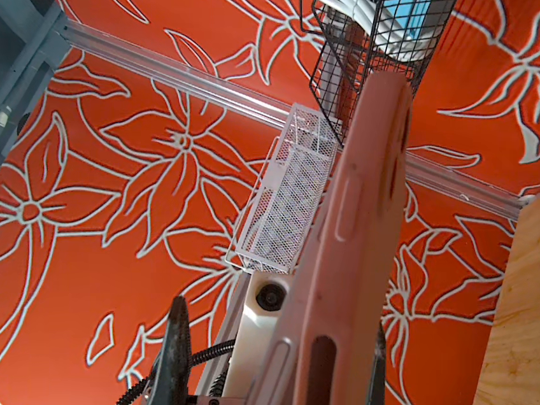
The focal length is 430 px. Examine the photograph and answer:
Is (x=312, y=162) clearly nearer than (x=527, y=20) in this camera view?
No

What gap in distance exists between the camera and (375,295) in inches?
3.66

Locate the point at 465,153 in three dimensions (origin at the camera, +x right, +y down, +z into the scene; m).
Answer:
(0.345, -0.079, 0.731)

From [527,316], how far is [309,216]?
0.358 meters

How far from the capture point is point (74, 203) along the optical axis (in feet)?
2.787

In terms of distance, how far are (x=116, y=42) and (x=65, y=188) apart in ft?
0.946

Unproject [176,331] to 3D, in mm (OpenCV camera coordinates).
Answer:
(-40, 53, 187)

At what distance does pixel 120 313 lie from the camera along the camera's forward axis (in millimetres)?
776

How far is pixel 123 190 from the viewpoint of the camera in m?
0.853

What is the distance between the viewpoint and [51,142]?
0.892 meters

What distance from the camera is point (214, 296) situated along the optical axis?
0.775 m

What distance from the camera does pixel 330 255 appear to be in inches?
3.50

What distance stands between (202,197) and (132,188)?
131 mm

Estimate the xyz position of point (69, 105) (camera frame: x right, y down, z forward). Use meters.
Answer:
(-0.383, -0.170, 0.917)

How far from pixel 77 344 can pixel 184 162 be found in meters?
0.360

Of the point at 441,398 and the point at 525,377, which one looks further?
the point at 441,398

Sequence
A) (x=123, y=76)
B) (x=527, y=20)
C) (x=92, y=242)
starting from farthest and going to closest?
1. (x=123, y=76)
2. (x=92, y=242)
3. (x=527, y=20)

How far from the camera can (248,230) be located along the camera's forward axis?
0.640 metres

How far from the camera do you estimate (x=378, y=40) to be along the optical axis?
1.268 ft

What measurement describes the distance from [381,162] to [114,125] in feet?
2.863

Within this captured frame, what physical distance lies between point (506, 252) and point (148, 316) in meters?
0.671

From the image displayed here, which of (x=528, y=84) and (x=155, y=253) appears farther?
(x=155, y=253)

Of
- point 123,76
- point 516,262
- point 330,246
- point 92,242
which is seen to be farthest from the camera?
point 123,76
